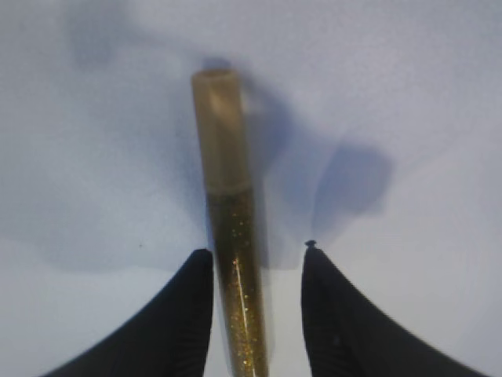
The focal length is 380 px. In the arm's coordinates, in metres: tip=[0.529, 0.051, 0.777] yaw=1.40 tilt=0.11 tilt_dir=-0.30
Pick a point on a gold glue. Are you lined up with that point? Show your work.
Gold glue: pixel (229, 236)
Going straight down, the gripper lands at: (258, 277)
Gap right in the picture: about -0.009 m
Gap up in the picture: about 0.016 m
Picture right, in the arm's axes = (cos(yaw), sin(yaw)) = (cos(1.40), sin(1.40)) = (0.170, 0.985)
Picture up, in the arm's axes = (-sin(yaw), cos(yaw)) = (-0.985, 0.170)
Move = gap right * picture right + gap up * picture up = -0.009 * (0.170, 0.985) + 0.016 * (-0.985, 0.170) = (-0.017, -0.006) m
New position = tip + move = (0.529, 0.051) + (-0.017, -0.006) = (0.512, 0.045) m
Distance to move = sqrt((-0.017)^2 + (-0.006)^2) = 0.018 m
Lined up (within 0.02 m)? 0.018 < 0.02, so yes
